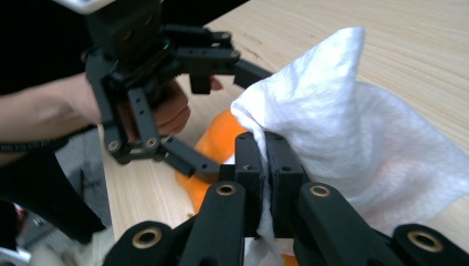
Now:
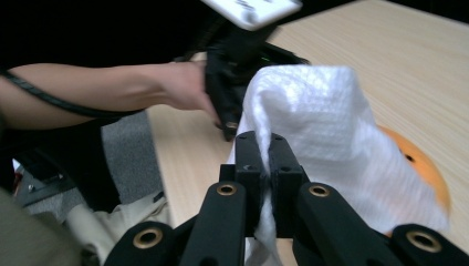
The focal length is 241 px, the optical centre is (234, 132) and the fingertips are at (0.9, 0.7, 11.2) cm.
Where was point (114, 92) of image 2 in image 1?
[28, 121]
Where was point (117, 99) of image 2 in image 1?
[35, 127]
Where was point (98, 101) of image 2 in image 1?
[15, 134]
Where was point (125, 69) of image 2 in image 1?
[32, 92]
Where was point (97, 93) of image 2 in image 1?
[10, 125]
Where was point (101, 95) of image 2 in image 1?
[14, 127]
